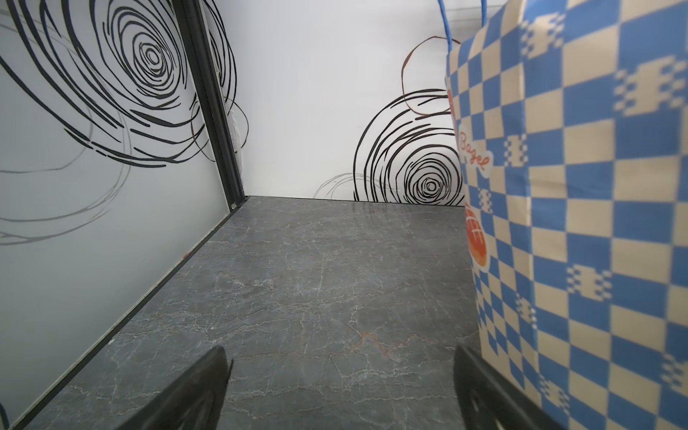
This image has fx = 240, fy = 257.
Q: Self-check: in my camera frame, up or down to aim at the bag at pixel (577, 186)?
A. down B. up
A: B
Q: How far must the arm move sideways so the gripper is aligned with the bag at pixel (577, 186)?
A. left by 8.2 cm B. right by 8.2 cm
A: B
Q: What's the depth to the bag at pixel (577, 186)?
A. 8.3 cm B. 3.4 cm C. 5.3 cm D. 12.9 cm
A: A
